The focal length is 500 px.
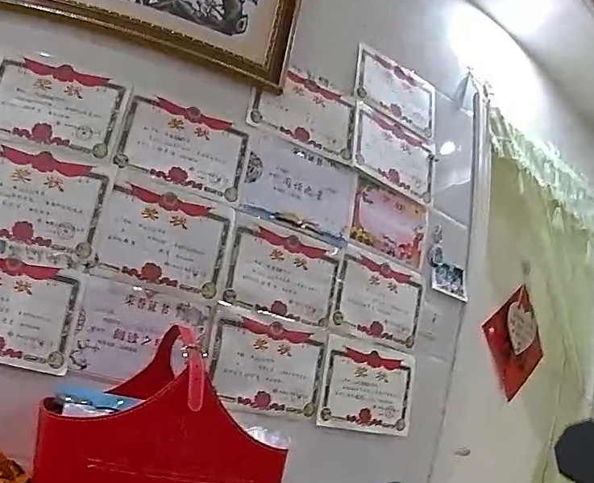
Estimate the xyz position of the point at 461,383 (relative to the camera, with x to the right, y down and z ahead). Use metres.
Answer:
(0.475, 0.373, 1.312)

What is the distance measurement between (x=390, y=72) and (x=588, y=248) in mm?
1175

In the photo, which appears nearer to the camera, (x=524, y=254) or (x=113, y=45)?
(x=113, y=45)

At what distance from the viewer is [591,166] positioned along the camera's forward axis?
2.046m

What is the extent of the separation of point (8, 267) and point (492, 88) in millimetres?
1617

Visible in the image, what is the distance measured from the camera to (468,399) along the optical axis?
56.89 inches

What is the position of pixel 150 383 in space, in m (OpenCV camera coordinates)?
(-0.269, 0.258, 0.858)

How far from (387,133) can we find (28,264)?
937 millimetres

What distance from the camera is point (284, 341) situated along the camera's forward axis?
103.6 centimetres

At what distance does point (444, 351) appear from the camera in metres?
1.292

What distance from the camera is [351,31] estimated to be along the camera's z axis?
132.4cm

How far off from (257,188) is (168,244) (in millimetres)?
239

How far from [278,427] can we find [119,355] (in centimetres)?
37.3

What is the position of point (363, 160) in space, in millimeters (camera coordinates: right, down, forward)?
(171, -208, 1240)

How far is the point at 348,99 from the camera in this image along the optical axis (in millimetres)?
1255

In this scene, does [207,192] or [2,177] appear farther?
[207,192]

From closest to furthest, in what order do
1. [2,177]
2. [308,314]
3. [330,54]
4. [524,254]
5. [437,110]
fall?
1. [2,177]
2. [308,314]
3. [330,54]
4. [437,110]
5. [524,254]

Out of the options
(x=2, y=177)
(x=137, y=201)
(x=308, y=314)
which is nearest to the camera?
(x=2, y=177)

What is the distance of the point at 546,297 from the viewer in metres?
1.759

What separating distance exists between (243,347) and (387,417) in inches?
16.86

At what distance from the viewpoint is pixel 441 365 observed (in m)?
1.278

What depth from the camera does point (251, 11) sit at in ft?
3.750

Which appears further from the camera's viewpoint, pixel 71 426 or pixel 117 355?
pixel 117 355
